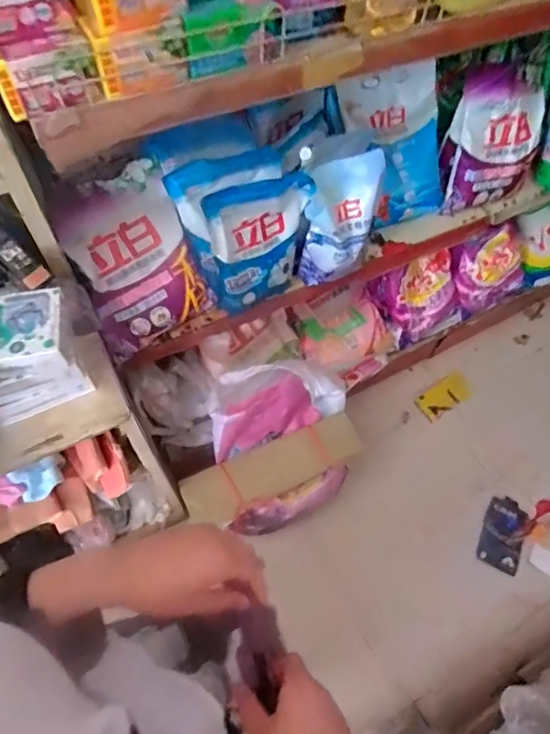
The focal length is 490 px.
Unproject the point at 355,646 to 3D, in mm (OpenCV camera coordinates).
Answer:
(219, 759, 1342)

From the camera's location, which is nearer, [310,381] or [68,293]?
[68,293]

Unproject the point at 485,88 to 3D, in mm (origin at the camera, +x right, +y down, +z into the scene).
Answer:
(399, -529, 939)

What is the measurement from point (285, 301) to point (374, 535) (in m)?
0.86

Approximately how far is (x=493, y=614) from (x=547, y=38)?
1.30 m

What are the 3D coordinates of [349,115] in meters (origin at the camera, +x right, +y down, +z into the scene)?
(0.151, -0.511, 1.004)

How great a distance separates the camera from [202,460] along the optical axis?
133.5cm

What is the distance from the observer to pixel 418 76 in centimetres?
97.4

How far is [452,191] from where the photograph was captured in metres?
1.08

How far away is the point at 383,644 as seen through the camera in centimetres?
132.9

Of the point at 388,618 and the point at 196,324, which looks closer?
the point at 196,324

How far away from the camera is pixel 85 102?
58.6 cm

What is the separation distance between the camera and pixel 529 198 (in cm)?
114.6

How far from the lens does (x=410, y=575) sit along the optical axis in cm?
141.3

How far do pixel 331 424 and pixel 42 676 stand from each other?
107.9 centimetres

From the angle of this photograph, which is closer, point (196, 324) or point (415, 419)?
point (196, 324)

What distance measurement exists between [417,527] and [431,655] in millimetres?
334

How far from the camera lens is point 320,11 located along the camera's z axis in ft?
2.06

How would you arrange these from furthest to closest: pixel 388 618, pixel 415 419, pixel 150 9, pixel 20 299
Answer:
pixel 415 419
pixel 388 618
pixel 20 299
pixel 150 9

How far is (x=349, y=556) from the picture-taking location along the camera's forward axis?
148.8cm

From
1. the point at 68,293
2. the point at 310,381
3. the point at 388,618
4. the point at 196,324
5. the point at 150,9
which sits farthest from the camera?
the point at 388,618

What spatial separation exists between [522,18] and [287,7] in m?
0.39

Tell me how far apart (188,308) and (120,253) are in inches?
6.15
